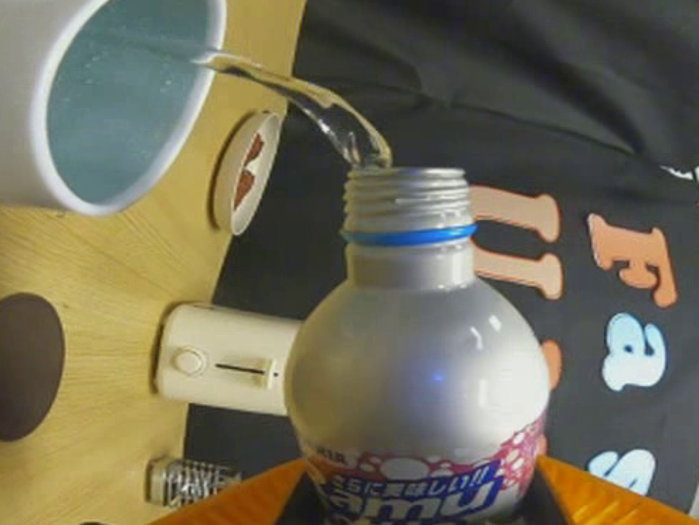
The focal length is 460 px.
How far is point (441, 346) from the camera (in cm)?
9.4
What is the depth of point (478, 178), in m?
1.00
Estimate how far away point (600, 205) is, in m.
1.07
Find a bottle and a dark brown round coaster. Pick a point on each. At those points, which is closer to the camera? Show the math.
Bottle: at (414, 365), depth ≈ 9.3 cm
Dark brown round coaster: at (17, 322), depth ≈ 17.8 cm
Comparison: 9.3 < 17.8
Closer to the camera: bottle
